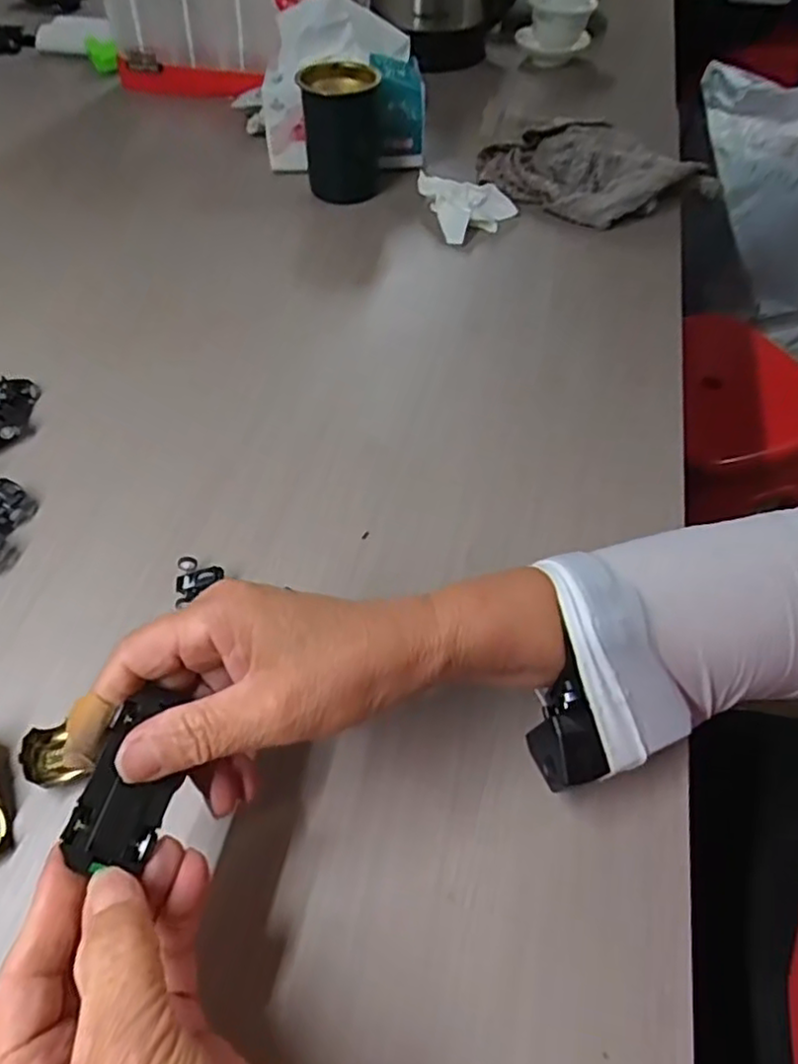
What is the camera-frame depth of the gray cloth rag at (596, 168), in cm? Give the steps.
Edges: (476, 162), (717, 187)
True size across the view ≈ 24.1 cm
Apparent size = √((717 - 476)² + (187 - 162)²) = 242 px
Focal length ≈ 660 px
Depth = focal length × true size / apparent size = 660 × 24.1 / 242 = 65.7 cm
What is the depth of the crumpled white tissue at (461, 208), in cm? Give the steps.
Edges: (430, 208), (517, 208)
True size across the view ≈ 8.4 cm
Apparent size = 517 - 430 = 87 px
Depth = focal length × true size / apparent size = 660 × 8.4 / 87 = 63.7 cm
